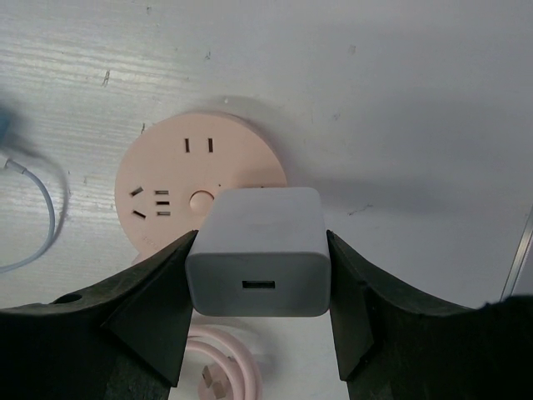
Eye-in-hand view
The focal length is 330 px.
> Compared with the white adapter block seen at (258, 250), does the round pink socket have more room between it and the photo's top edge? Return JSON.
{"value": "no"}
> Which direction should the round pink socket be nudged, right or left, to bring it sideways toward the white adapter block seen at (258, 250) in the picture? Return JSON.
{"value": "right"}
> Should I advise someone starting from the round pink socket to search to the right in the image for the white adapter block seen at (258, 250)? Return JSON.
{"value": "yes"}
> Compared with the round pink socket, does the white adapter block seen at (258, 250) need the focus ring turned more toward infinity? Return JSON.
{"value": "no"}
> Suppose a lens blur is added that grows stronger with distance from the camera. Which of the round pink socket or the white adapter block seen at (258, 250) would be less blurred? Return JSON.
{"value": "the white adapter block"}
